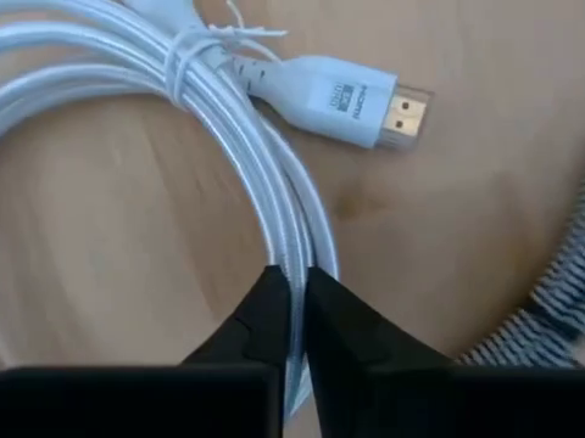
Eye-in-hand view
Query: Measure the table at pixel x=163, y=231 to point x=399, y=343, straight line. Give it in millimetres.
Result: 79
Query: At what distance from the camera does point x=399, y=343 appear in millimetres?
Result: 67
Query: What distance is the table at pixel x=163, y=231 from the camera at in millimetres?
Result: 119
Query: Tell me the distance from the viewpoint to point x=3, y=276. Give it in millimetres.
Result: 125
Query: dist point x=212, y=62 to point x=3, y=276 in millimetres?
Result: 101
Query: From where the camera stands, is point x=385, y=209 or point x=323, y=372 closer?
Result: point x=323, y=372
